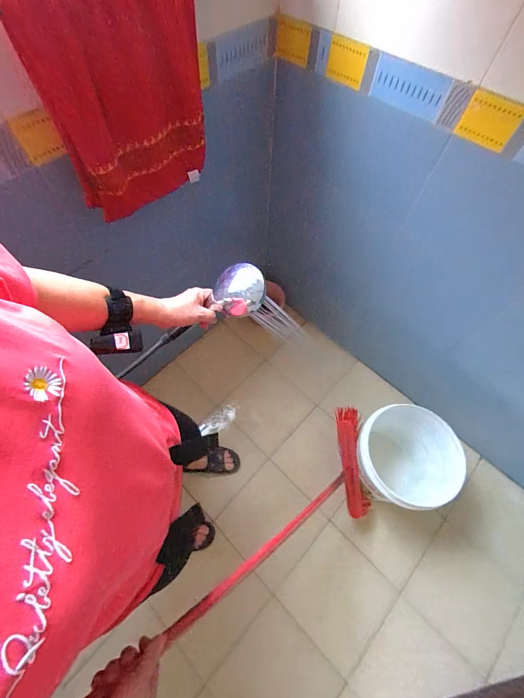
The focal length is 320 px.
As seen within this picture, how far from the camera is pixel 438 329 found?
3.886 feet

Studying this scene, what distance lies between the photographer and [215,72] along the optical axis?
66.2 cm

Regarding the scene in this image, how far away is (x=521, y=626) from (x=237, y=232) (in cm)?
166.8

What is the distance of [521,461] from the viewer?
121.3 cm

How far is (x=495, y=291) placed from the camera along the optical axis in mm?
943

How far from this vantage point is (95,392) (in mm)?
250

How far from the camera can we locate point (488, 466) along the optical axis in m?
1.30

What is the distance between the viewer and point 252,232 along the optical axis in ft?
4.03

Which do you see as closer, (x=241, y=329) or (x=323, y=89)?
(x=323, y=89)

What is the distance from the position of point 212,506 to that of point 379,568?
609 millimetres

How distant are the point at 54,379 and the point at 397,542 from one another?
4.274 ft

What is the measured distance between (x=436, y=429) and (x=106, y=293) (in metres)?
1.05

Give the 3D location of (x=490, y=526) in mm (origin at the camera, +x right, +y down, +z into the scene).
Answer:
(830, 642, 1224)

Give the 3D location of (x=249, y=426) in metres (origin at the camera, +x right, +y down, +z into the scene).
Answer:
(-0.056, 0.323, 1.366)

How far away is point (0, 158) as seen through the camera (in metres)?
0.51

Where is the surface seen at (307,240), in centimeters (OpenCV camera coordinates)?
(17.5, -42.4, 121.8)

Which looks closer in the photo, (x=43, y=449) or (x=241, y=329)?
(x=43, y=449)

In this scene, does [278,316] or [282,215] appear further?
[278,316]

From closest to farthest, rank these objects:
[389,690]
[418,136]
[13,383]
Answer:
[13,383] < [418,136] < [389,690]

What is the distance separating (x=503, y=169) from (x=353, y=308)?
735 millimetres

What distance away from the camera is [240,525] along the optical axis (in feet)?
3.87

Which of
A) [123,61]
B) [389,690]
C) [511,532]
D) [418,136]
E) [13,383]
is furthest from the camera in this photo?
[511,532]

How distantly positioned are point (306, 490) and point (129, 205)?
109.8 centimetres
